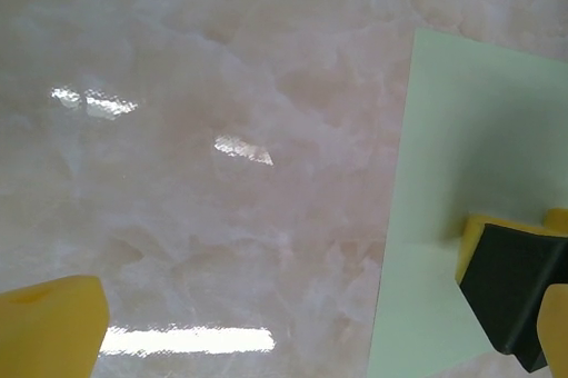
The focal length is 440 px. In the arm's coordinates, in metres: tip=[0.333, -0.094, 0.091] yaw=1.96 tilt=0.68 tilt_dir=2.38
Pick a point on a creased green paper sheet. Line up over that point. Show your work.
Creased green paper sheet: pixel (499, 123)
Spot straight below the gripper: (193, 203)
Gap right in the picture: about 0.176 m
Gap up in the picture: about 0.014 m
Picture right, in the arm's axes = (cos(yaw), sin(yaw)) = (cos(1.96), sin(1.96)) = (-0.379, 0.925)
Picture up, in the arm's axes = (-sin(yaw), cos(yaw)) = (-0.925, -0.379)
Move = gap right * picture right + gap up * picture up = 0.176 * (-0.379, 0.925) + 0.014 * (-0.925, -0.379) = (-0.080, 0.157) m
Goal = tip + move = (0.333, -0.094) + (-0.080, 0.157) = (0.253, 0.063) m
Length of the move = sqrt((-0.080)^2 + 0.157^2) = 0.176 m
Already lined up (within 0.02 m)? 0.176 >= 0.02, so no
